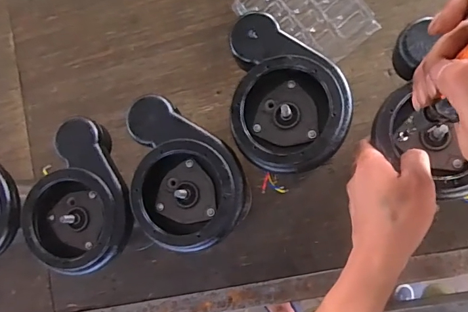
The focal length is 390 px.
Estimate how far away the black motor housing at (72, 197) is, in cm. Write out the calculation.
Endpoints: (77, 117), (77, 275)
Real size: about 17.5 cm
Size in the image = 275 - 117 = 158 px
Depth = focal length * real size / size in the image = 390 * 17.5 / 158 = 43.2 cm
